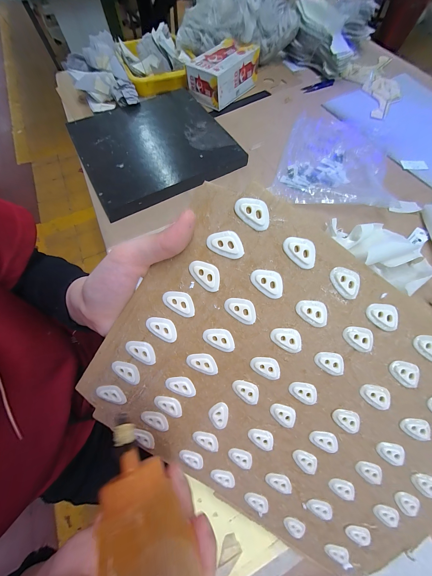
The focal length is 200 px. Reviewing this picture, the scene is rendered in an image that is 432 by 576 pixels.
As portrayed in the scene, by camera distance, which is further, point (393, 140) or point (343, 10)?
point (343, 10)

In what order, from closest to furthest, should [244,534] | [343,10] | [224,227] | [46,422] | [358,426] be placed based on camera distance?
1. [224,227]
2. [358,426]
3. [244,534]
4. [46,422]
5. [343,10]

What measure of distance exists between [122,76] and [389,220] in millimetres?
678

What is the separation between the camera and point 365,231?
32.9 centimetres

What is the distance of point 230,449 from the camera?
182 mm

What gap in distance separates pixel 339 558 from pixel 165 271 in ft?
1.02

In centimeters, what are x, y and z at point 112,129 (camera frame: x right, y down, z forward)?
(-23.2, -35.3, 45.0)

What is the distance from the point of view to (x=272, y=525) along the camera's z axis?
19.4 centimetres

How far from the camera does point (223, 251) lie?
5.59 inches

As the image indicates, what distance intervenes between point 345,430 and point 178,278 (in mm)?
186

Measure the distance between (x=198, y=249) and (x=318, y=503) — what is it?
25.1 cm

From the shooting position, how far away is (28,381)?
0.799 feet

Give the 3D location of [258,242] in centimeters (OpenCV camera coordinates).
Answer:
(3.0, -3.2, 14.2)

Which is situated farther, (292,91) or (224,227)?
(292,91)

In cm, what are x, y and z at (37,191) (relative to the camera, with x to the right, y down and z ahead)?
(-122.7, -66.7, 138.7)

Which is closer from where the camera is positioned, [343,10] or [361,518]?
[361,518]

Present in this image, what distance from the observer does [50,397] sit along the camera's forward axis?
0.27 metres

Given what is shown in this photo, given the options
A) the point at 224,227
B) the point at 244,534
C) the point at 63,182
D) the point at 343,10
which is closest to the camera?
the point at 224,227

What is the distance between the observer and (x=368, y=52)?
58.5cm

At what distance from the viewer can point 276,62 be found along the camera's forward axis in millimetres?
587

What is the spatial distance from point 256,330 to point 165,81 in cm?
67.1

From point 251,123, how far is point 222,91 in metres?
0.10

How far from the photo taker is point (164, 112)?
0.47 metres
